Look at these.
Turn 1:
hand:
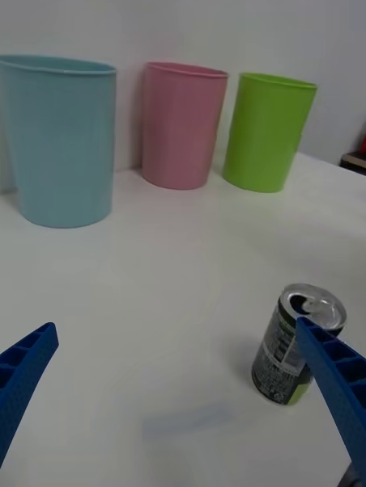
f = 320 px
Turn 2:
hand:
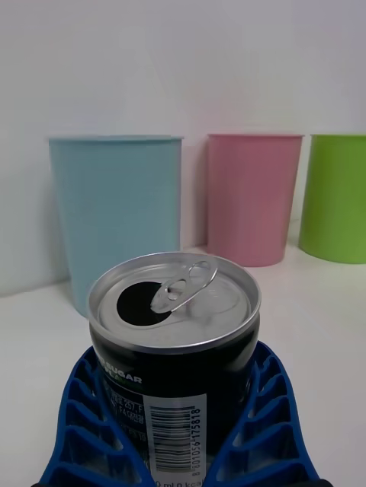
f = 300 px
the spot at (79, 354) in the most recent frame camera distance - 12.9 inches
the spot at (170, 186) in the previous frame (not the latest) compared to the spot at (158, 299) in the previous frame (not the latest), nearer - the spot at (158, 299) in the previous frame (not the latest)
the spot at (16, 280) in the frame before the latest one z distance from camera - 15.1 inches
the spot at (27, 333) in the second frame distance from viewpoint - 14.2 inches
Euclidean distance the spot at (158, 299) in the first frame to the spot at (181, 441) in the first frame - 6.4 inches
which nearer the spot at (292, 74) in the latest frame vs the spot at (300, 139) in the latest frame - the spot at (300, 139) in the latest frame
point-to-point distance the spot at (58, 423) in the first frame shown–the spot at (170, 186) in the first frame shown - 19.4 inches
